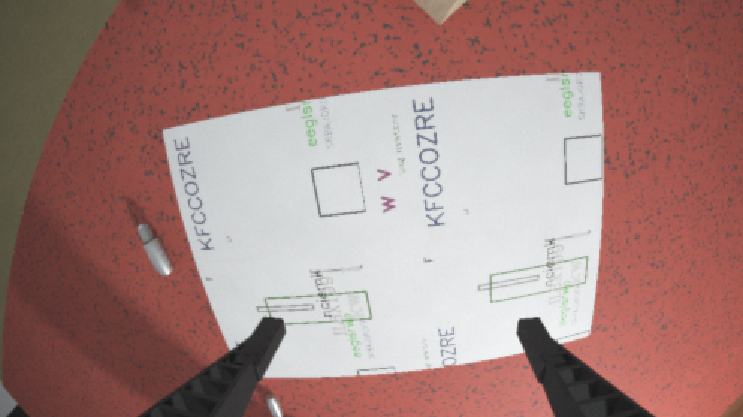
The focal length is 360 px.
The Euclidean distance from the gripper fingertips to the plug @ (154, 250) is 7.6 inches.
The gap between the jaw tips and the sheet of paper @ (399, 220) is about 3.6 inches.
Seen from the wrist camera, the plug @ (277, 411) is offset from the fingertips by 4.4 inches to the left.
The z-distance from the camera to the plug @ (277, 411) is 10.1 inches.
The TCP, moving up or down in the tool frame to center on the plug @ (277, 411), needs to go 6.1 inches down.
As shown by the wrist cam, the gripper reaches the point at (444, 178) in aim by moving up.
